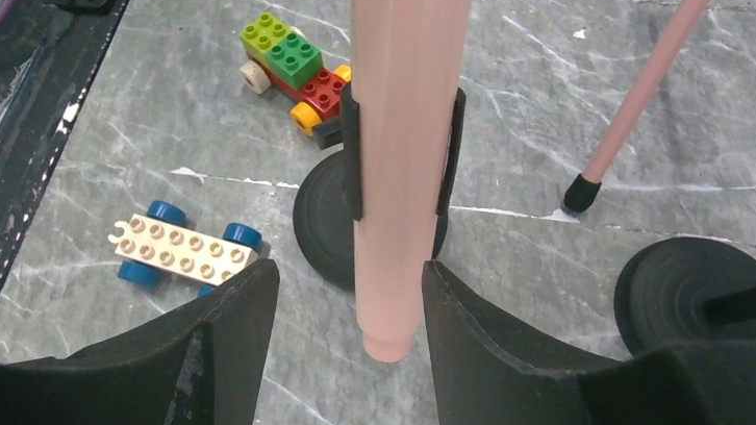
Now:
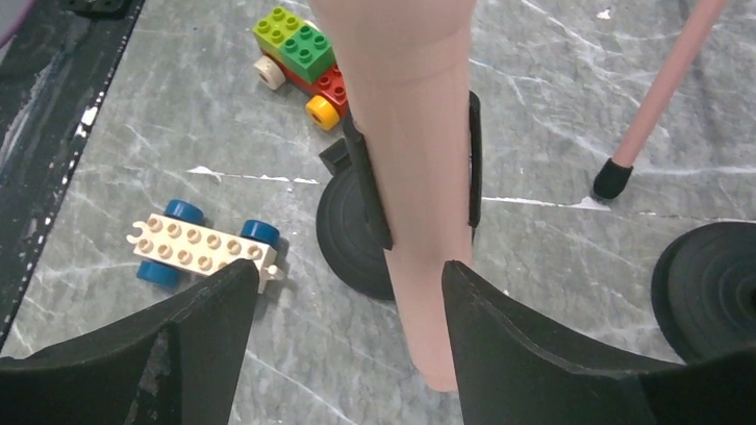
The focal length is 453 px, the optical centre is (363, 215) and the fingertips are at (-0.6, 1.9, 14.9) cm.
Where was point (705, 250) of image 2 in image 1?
[664, 263]
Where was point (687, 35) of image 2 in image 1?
[656, 57]
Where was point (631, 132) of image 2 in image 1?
[601, 148]
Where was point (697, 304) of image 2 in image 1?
[655, 314]
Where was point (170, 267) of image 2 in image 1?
[151, 267]
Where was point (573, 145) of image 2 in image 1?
[546, 159]
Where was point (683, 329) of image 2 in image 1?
[641, 337]
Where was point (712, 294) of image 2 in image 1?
[669, 304]
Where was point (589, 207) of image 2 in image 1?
[560, 219]
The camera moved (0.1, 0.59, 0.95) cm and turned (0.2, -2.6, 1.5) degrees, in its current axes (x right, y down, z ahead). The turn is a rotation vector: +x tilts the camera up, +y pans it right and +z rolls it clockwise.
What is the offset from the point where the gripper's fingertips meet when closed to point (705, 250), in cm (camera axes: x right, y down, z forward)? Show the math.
Match in image 1: (664, 263)
Lens distortion: small
Corrected for the turn = (664, 263) rotated by (-0.2, 2.6, -1.5) degrees = (696, 258)
Disparity in x = 696 - 705 = -9 px, too small to triangulate
Depth ~ 29.0 cm
Right of the camera ~ 22.2 cm
Down from the camera ~ 2.3 cm
Offset = (right, down, depth) - fingertips = (22.2, 2.3, 29.0) - (-0.6, 1.9, 14.9) = (22.8, 0.4, 14.1) cm
Would the fingertips close on that exact spot? no
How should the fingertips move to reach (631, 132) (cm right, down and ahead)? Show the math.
Match in image 1: (601, 148)
Lens distortion: small
Corrected for the turn = (601, 148) rotated by (-0.2, 2.6, -1.5) degrees = (626, 141)
Disparity in y = 141 - 132 = 9 px, too small to triangulate
Depth ~ 29.4 cm
Right of the camera ~ 17.6 cm
Down from the camera ~ -5.4 cm
Offset = (right, down, depth) - fingertips = (17.6, -5.4, 29.4) - (-0.6, 1.9, 14.9) = (18.2, -7.3, 14.5) cm
Would the fingertips close on that exact spot? no
